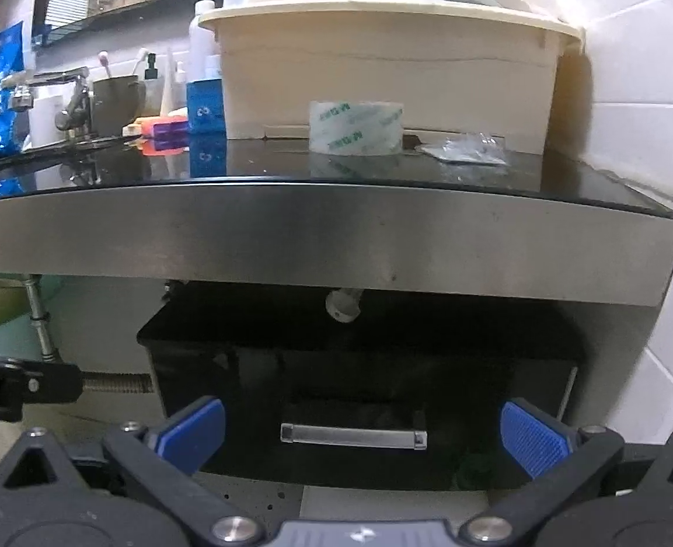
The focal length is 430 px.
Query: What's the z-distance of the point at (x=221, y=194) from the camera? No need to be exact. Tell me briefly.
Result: 204 millimeters from the camera.
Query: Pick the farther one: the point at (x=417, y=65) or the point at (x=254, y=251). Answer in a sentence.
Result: The point at (x=417, y=65) is more distant.
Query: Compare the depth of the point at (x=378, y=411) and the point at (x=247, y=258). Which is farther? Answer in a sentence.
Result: The point at (x=378, y=411) is the more distant one.
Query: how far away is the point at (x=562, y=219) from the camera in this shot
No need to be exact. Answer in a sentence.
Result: I'd say 207 millimeters.
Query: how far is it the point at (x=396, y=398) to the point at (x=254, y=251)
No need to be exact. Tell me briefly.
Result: ~215 millimeters
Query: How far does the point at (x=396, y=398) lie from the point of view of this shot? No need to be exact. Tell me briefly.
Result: Looks like 366 millimeters.
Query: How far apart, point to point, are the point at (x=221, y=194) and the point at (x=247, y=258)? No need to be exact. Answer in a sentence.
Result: I get 34 millimeters.
